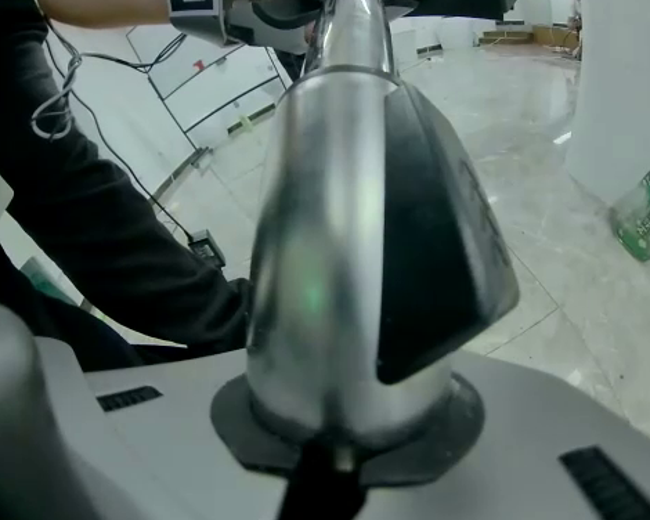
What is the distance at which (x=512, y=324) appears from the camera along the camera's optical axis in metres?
0.239

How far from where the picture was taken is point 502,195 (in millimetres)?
351

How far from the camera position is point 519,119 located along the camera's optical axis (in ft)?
1.479

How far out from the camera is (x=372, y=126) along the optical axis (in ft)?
0.215

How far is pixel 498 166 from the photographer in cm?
39.5

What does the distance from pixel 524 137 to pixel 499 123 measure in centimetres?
13.1

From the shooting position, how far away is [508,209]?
0.329 m

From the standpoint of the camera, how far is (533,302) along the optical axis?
23.5 centimetres

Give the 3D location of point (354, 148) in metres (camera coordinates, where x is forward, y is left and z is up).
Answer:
(0.067, -0.010, 0.040)

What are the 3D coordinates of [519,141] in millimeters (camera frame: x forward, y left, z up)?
(401, -581, 338)

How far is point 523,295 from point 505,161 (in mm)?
390

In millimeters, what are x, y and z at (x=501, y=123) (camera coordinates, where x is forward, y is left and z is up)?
(478, -616, 463)

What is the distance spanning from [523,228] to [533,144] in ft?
1.192

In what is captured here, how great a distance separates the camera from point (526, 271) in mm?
261

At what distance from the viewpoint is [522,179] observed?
0.343 m
